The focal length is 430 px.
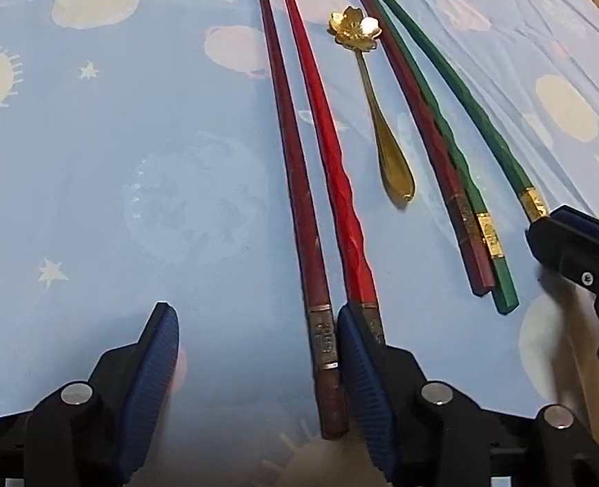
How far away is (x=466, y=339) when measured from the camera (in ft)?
0.450

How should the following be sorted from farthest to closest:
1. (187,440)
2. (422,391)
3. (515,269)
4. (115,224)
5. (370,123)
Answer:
(370,123) > (515,269) > (115,224) > (187,440) > (422,391)

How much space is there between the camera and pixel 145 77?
0.163m

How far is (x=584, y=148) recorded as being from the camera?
0.203 m

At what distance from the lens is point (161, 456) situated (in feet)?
0.337

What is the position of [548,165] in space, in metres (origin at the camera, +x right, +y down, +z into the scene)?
(0.128, -0.036, 0.188)

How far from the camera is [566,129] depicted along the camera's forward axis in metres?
0.207

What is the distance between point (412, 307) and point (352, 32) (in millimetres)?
138

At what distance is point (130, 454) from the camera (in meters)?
0.070

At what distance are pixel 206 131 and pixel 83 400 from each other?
112 millimetres

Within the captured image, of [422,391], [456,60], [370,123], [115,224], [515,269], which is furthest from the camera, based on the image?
[456,60]

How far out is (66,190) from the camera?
133 mm

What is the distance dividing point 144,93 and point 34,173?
0.056 m

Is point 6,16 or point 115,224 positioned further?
point 6,16

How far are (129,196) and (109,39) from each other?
0.092 meters

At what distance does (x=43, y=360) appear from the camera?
0.106m

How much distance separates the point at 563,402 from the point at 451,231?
0.083 meters

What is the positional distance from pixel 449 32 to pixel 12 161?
0.794ft

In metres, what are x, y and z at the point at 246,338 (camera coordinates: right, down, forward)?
(-0.015, 0.028, 0.124)

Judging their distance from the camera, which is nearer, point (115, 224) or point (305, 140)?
point (115, 224)

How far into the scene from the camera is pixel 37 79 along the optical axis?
153mm

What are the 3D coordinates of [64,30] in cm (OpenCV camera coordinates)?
(-11.6, -10.5, 16.9)

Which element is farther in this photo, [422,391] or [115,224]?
[115,224]
